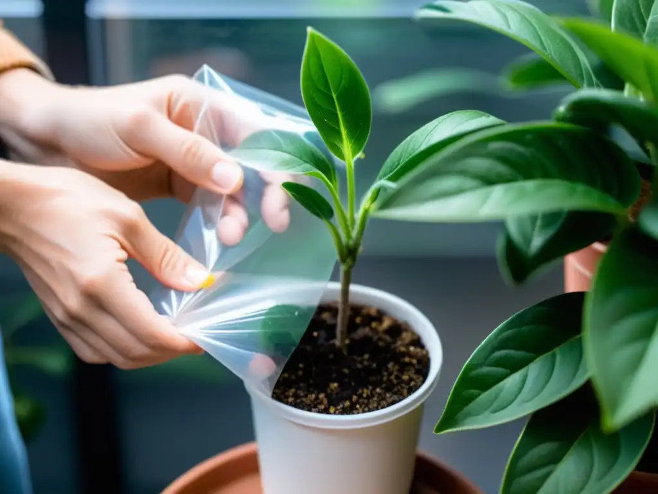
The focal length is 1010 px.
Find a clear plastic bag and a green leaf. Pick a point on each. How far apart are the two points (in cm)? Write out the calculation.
Clear plastic bag: at (262, 256), depth ≈ 63.2 cm
Green leaf: at (515, 175), depth ≈ 43.9 cm
Gap across the image ≈ 12.8 cm
Depth gap = 63.2 − 43.9 = 19.3 cm
Straight-line distance = √(gap across the image² + depth gap²) = √(12.8² + 19.3²) = 23.2 cm
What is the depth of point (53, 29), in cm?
81.4
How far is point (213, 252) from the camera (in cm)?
63.0
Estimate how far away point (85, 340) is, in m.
0.637
